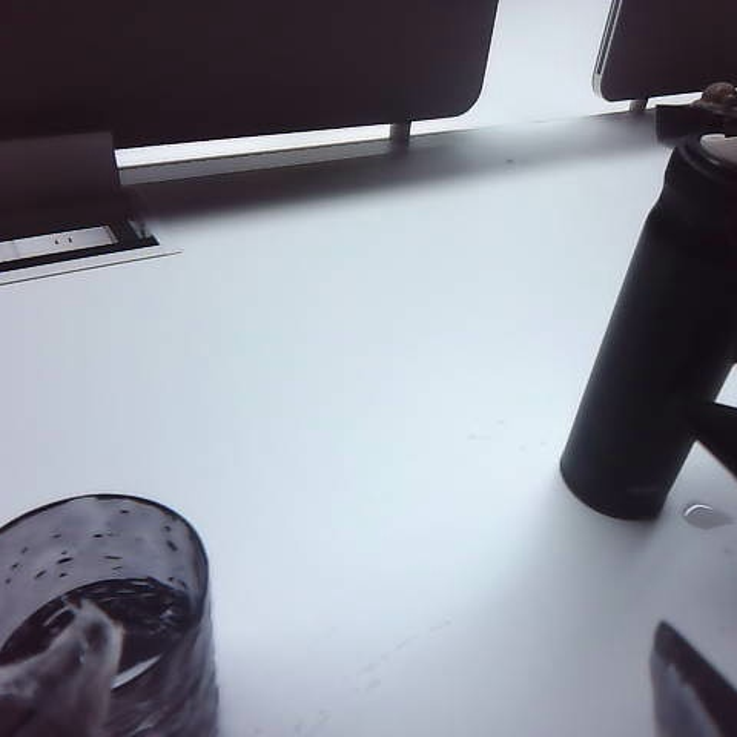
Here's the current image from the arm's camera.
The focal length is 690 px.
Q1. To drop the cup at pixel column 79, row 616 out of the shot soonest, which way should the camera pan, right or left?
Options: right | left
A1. right

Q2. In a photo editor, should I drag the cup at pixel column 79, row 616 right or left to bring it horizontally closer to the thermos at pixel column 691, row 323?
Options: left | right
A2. right

